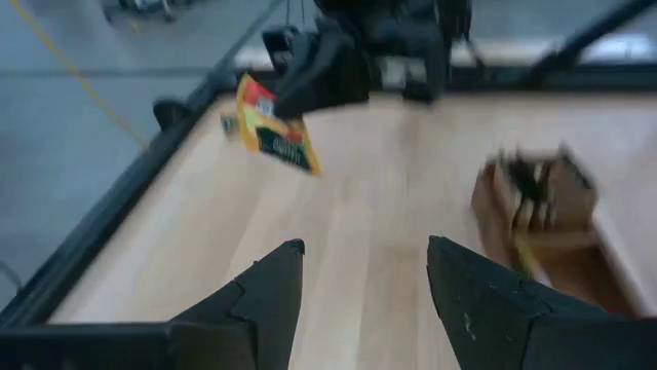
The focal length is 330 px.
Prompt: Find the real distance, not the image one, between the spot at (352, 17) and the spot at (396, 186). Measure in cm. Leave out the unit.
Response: 19.2

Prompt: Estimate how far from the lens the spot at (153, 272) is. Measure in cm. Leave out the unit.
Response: 34.4

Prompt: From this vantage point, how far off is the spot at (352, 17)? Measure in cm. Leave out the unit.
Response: 26.6

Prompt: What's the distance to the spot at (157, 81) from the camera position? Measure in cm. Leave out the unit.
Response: 258.0

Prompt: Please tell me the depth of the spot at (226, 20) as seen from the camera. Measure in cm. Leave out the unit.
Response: 335.4

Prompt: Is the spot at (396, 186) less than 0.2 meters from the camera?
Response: Nope.

